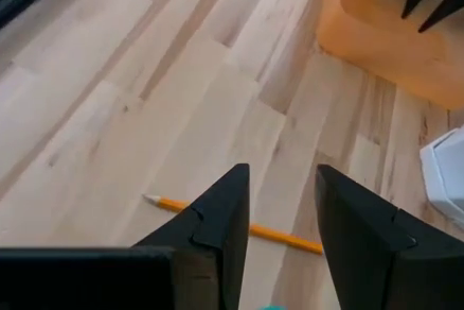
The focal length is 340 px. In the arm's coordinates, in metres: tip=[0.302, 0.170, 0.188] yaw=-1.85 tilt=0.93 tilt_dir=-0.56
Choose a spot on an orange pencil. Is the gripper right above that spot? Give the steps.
Orange pencil: pixel (311, 247)
Where the gripper would land: (181, 267)
Gap right in the picture ≈ 0.118 m
Gap up in the picture ≈ 0.022 m
Picture right, in the arm's axes = (cos(yaw), sin(yaw)) = (cos(-1.85), sin(-1.85)) = (-0.276, -0.961)
Picture up, in the arm's axes = (-sin(yaw), cos(yaw)) = (0.961, -0.276)
Move = gap right × picture right + gap up × picture up = 0.118 × (-0.276, -0.961) + 0.022 × (0.961, -0.276) = (-0.011, -0.119) m
New position = tip + move = (0.302, 0.170) + (-0.011, -0.119) = (0.291, 0.051) m
Length of the move = √((-0.011)² + (-0.119)²) = 0.120 m
Lined up (within 0.02 m)? 0.120 ≥ 0.02, so no
